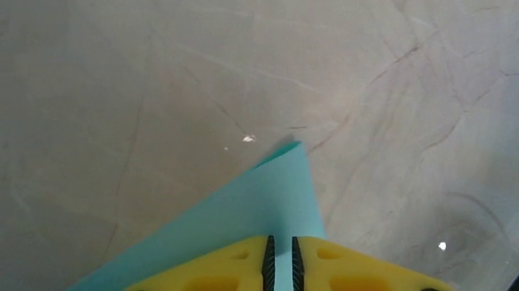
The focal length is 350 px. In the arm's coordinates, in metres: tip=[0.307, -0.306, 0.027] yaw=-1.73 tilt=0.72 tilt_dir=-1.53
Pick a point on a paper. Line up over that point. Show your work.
Paper: at (259, 200)
Going straight down, the gripper lands at: (272, 245)
Error right in the picture ≈ -0.005 m
Error up in the picture ≈ 0.015 m
Picture right, in the arm's axes = (cos(yaw), sin(yaw)) = (cos(-1.73), sin(-1.73)) = (-0.159, -0.987)
Picture up, in the arm's axes = (-sin(yaw), cos(yaw)) = (0.987, -0.159)
Move = error right × picture right + error up × picture up = -0.005 × (-0.159, -0.987) + 0.015 × (0.987, -0.159) = (0.016, 0.003) m
New position = tip + move = (0.307, -0.306) + (0.016, 0.003) = (0.323, -0.303) m
Distance to move = √(0.016² + 0.003²) = 0.016 m
Lined up to begin with (within 0.02 m)? 0.016 < 0.02, so yes
